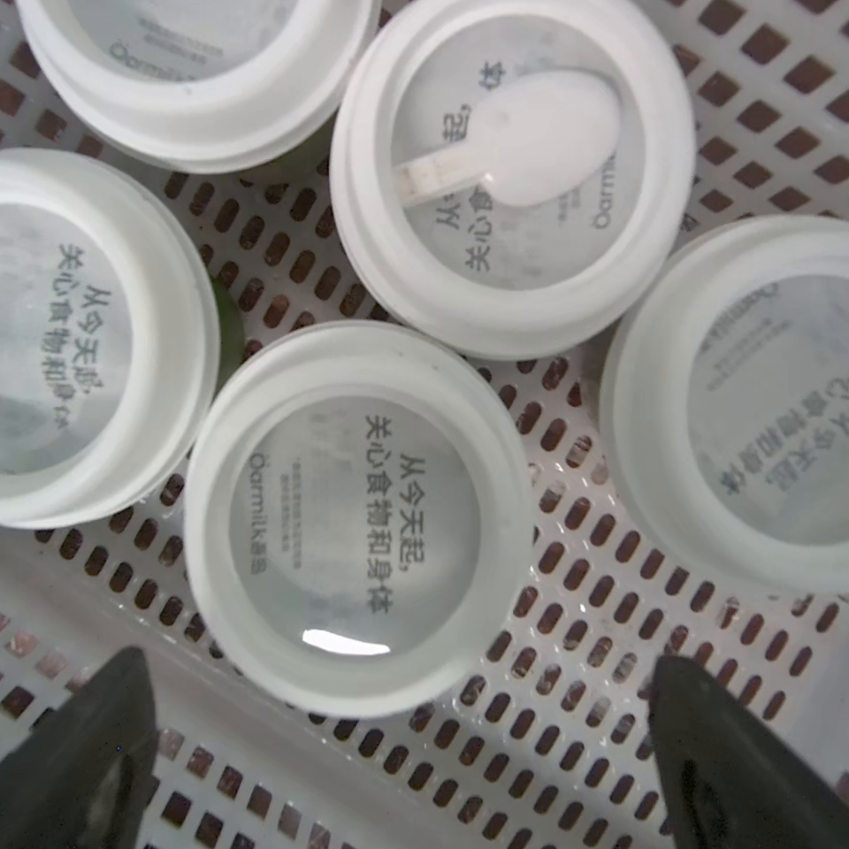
If the end effector travels 10 centimeters straight along where it's pointed, does it stop short of the white spoon at column 512, row 157?

no

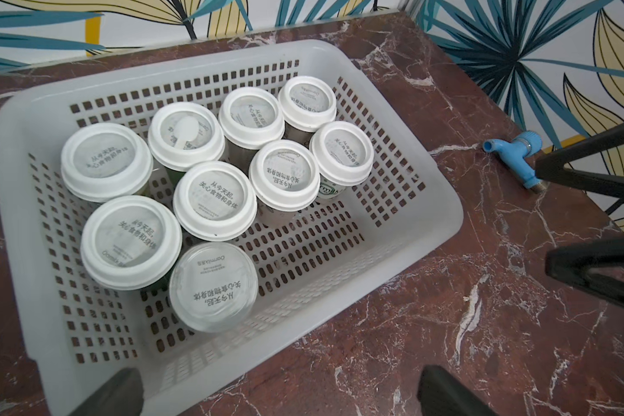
If the end effector travels 30 centimeters straight along where it's pointed, does it stop short of the basket at column 444, row 207?

no

